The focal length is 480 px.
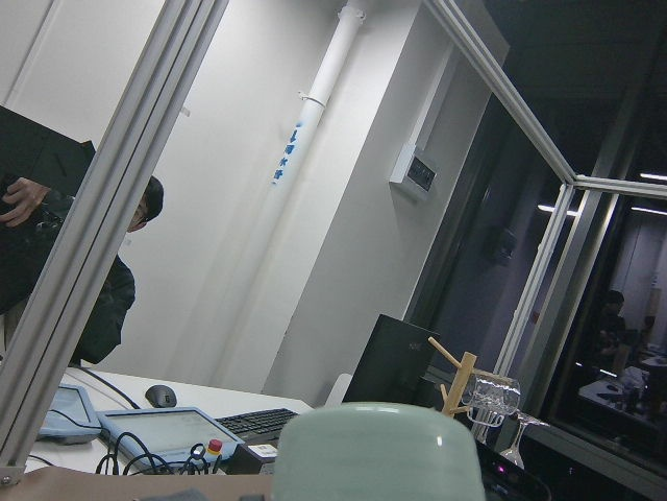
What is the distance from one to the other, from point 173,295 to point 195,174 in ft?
2.154

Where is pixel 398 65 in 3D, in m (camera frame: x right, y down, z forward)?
(0.345, -1.003, 2.587)

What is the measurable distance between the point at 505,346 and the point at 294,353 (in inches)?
54.54

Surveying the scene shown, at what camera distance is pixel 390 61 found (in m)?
2.591

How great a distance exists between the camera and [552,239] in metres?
1.399

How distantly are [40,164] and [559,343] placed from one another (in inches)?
97.55

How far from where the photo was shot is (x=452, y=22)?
0.920m

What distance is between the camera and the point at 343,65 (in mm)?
2722

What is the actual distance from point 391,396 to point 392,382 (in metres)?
0.042

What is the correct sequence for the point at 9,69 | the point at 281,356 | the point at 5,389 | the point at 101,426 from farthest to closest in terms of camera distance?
the point at 281,356 > the point at 9,69 > the point at 101,426 > the point at 5,389

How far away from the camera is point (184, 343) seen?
8.917 feet

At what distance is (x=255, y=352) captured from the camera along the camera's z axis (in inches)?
99.92

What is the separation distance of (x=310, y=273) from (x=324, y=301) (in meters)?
0.213

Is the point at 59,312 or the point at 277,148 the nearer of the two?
the point at 59,312

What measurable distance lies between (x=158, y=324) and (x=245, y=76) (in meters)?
1.397

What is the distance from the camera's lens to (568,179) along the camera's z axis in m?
1.384

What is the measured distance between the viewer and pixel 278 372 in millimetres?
2507

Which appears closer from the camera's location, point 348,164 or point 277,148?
point 348,164

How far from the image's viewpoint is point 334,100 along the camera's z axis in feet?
8.978

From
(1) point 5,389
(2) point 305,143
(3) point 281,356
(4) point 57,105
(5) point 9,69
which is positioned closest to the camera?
(1) point 5,389

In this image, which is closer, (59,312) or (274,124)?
(59,312)

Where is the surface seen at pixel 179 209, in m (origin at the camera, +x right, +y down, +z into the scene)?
(-0.802, -0.229, 2.521)

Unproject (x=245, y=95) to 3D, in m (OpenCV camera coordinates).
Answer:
(-0.477, -0.849, 2.612)
